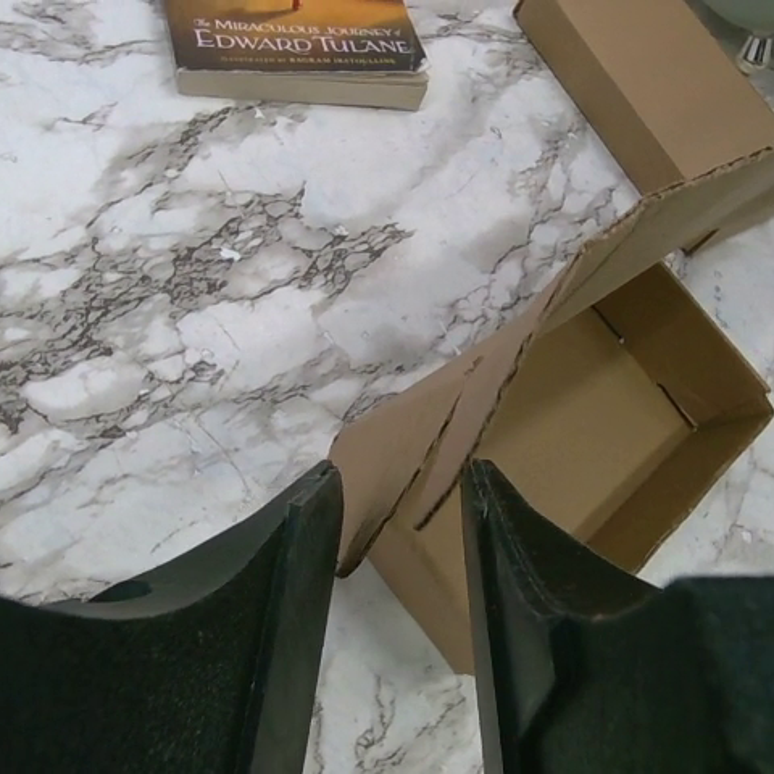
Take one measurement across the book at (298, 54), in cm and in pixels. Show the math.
Physical span ~ 12.7 cm
Edge pixels: (174, 54), (424, 54)
Span in pixels = 424 - 174 = 250 px
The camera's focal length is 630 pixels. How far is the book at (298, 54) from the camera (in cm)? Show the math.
Depth = focal length * physical span / span in pixels = 630 * 12.7 / 250 = 32.0 cm
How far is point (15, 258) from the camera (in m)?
0.243
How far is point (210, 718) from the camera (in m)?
0.061
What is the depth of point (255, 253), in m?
0.283
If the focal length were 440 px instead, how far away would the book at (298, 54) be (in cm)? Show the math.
Depth = focal length * physical span / span in pixels = 440 * 12.7 / 250 = 22.4 cm
